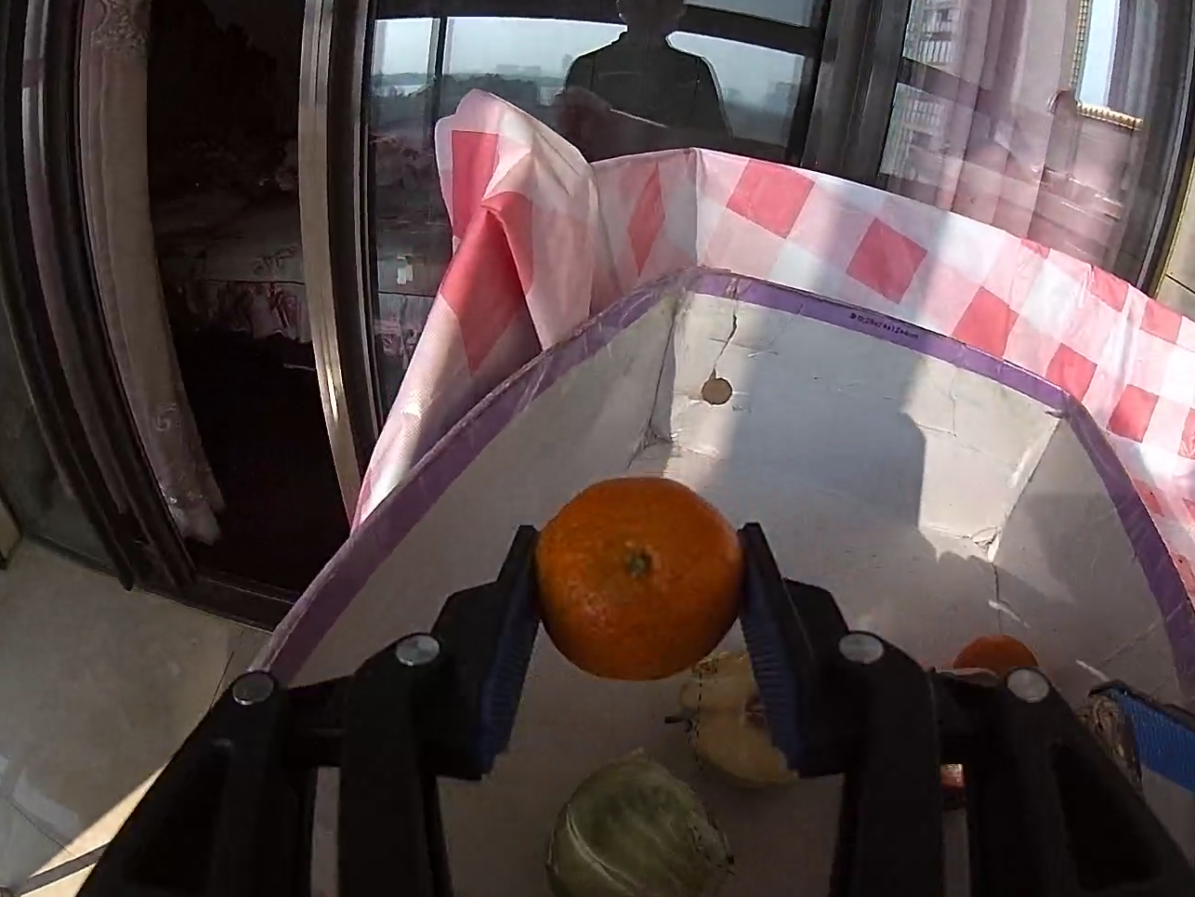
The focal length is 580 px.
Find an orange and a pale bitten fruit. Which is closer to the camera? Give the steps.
Orange: pixel (641, 578), depth ≈ 9.6 cm
Pale bitten fruit: pixel (733, 728), depth ≈ 18.0 cm
Compare the depths: 9.6 < 18.0
Closer: orange
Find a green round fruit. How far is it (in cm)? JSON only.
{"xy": [636, 849], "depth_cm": 13.5}
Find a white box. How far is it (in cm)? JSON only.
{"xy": [832, 441], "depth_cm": 33.2}
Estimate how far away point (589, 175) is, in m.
0.238
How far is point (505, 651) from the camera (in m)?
0.083
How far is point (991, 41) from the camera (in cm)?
47.2
